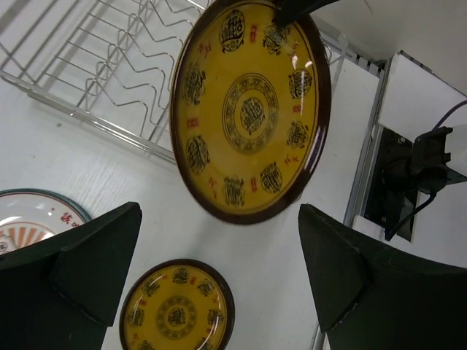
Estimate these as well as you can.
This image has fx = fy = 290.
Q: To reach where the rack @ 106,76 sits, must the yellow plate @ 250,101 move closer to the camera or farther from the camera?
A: Farther
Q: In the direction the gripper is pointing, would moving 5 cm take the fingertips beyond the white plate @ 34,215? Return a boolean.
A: False
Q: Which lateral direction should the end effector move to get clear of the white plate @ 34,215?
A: Right
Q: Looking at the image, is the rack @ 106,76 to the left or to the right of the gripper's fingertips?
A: Left
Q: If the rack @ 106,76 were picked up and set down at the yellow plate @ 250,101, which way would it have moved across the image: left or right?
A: Right
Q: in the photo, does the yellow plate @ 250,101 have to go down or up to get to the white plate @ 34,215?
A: Down
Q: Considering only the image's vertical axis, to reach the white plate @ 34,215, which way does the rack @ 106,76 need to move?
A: Down
